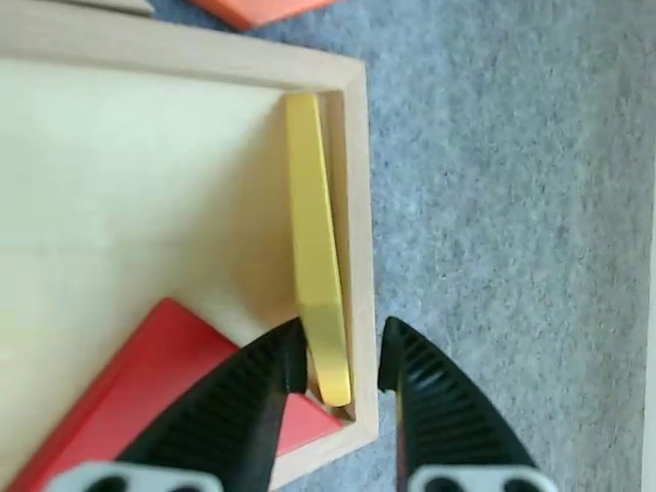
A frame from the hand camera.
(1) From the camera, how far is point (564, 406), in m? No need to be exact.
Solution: I'd estimate 0.25 m.
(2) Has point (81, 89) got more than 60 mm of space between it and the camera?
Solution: yes
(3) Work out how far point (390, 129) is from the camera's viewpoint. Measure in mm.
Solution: 156 mm, roughly.
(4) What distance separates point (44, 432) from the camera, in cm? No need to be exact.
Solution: Estimated at 10 cm.
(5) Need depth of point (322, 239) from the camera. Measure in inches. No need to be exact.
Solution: That's 5 in.
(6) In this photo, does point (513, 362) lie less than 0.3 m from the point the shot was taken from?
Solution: yes
